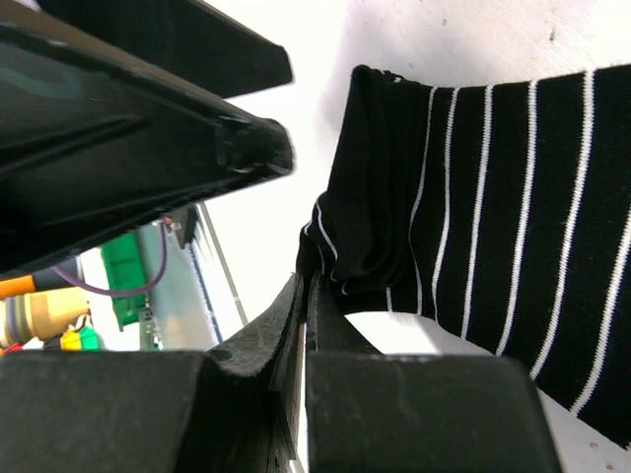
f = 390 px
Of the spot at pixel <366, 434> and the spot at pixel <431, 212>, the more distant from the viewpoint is the spot at pixel <431, 212>.
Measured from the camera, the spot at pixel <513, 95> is 9.6 cm away.
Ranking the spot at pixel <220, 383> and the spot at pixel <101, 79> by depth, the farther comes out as the spot at pixel <101, 79>.
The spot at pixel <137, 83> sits 7.9 cm from the camera.
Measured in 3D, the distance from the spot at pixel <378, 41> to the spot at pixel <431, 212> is 6.7 cm.
